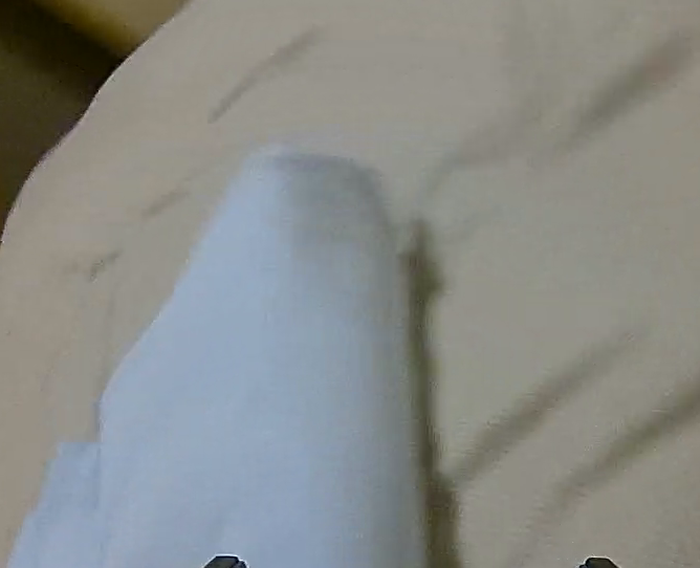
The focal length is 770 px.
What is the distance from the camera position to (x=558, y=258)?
0.776 ft

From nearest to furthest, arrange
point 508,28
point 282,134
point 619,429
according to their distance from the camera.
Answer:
point 619,429 < point 508,28 < point 282,134

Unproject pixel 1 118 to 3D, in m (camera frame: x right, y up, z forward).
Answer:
(-1.444, 0.723, 2.974)

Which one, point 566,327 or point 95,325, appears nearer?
point 566,327

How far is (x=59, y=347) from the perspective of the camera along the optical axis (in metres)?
0.64

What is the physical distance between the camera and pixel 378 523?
0.634 feet

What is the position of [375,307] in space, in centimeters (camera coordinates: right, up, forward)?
(0.9, -0.8, 26.5)

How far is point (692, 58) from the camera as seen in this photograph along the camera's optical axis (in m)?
0.24

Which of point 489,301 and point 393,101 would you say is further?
point 393,101

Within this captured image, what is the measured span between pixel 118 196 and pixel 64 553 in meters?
0.44

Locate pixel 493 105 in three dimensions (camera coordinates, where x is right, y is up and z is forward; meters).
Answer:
(0.061, 0.079, 0.329)

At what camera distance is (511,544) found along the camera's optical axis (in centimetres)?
18.7

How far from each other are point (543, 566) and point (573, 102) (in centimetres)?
17.8

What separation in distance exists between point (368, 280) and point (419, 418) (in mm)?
53

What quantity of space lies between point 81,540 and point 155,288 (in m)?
0.21

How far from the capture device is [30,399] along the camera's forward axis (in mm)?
629

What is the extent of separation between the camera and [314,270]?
0.26 metres

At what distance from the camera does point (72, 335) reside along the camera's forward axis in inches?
24.45

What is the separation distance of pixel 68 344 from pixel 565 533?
20.98 inches

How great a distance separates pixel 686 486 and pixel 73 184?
0.93 m

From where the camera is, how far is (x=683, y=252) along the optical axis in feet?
0.65

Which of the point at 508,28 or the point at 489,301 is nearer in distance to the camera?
the point at 489,301

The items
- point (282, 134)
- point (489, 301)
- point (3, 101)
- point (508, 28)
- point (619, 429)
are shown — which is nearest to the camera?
point (619, 429)
